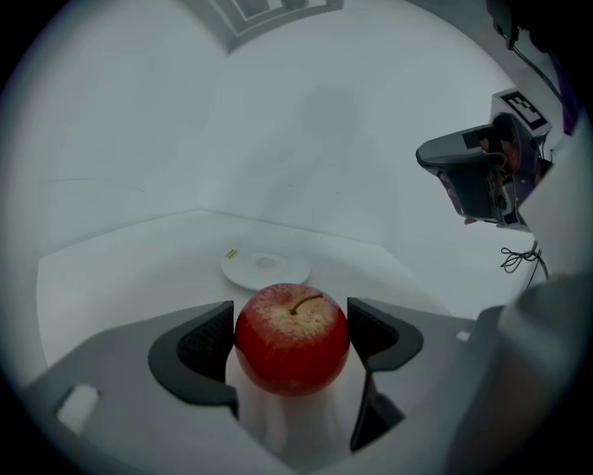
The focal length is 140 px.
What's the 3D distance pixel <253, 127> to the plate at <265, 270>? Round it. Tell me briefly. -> ~53 cm
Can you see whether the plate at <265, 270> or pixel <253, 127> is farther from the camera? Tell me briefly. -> Pixel <253, 127>, by depth.
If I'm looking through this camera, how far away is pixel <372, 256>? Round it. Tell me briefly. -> 40 cm from the camera.
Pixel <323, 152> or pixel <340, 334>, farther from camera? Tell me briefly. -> Pixel <323, 152>, by depth.
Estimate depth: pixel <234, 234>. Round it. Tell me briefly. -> Maybe 37 cm.
